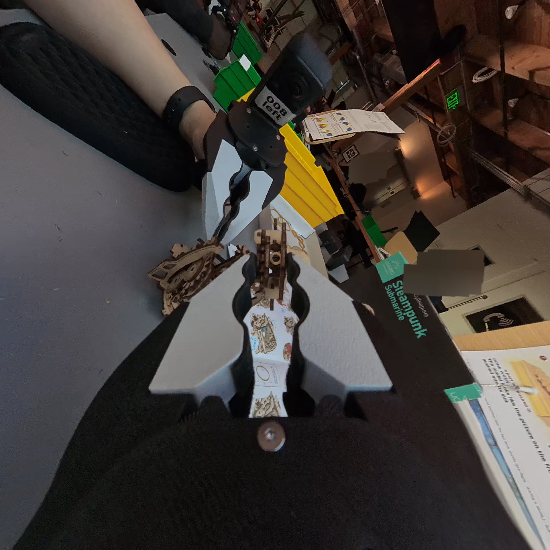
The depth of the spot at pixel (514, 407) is 29.9 cm.
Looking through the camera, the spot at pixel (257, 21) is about 305.3 cm away.
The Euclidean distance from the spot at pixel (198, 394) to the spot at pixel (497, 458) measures 40.3 cm.
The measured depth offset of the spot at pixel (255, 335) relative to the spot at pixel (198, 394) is 19.0 cm.
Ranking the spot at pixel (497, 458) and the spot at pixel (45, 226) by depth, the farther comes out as the spot at pixel (497, 458).
